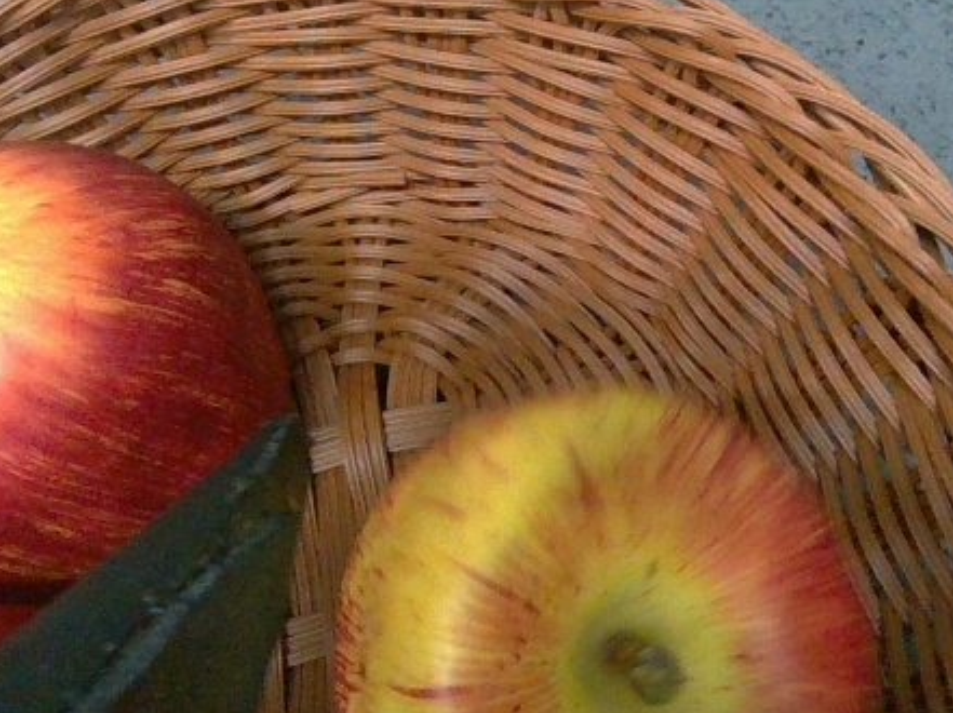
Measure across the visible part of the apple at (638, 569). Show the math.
Actual span ≈ 6.3 cm
Opposite edges: (346, 569), (846, 569)
Span in the image = 846 - 346 = 500 px
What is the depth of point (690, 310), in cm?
17.9
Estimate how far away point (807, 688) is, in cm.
9.6
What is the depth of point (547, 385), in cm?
18.0
